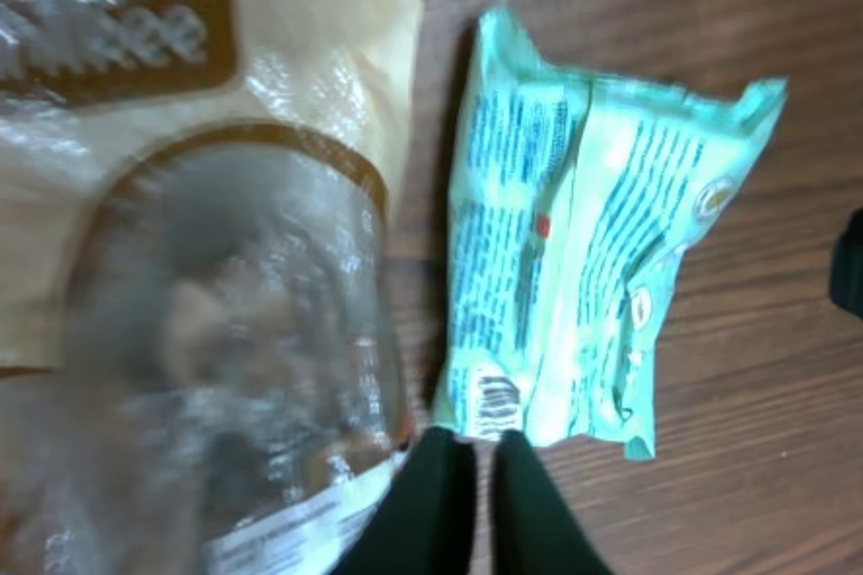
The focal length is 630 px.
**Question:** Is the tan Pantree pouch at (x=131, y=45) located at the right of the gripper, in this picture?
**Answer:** No.

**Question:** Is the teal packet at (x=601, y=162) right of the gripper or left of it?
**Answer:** right

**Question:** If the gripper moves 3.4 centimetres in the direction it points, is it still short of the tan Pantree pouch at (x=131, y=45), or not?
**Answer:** Yes.

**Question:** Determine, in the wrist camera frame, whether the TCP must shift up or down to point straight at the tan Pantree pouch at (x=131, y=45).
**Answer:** up

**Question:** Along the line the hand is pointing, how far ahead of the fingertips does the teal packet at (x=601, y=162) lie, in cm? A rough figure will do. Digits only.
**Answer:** 7

